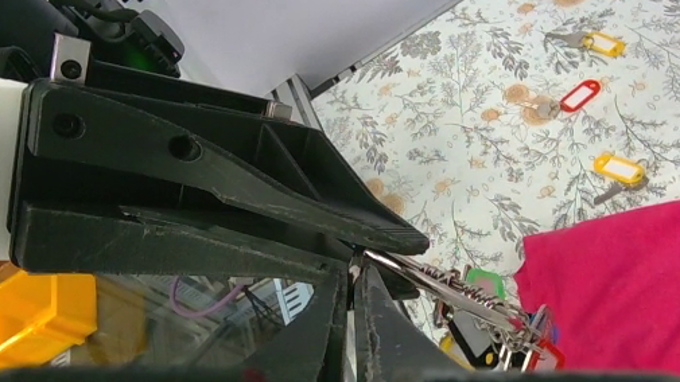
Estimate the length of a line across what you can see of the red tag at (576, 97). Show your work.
Physical size: about 4.8 cm
Edge pixels: (563, 109), (596, 82)
Apparent size = sqrt((596 - 563)^2 + (109 - 82)^2) = 43 px
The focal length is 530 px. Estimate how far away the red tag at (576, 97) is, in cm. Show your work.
Distance = focal length * physical size / apparent size = 530 * 4.8 / 43 = 59.2 cm
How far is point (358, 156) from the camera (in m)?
0.68
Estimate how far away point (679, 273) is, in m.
0.42
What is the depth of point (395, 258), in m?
0.17
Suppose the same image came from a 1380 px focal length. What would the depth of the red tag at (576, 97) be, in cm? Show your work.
Distance = focal length * physical size / apparent size = 1380 * 4.8 / 43 = 154.0 cm
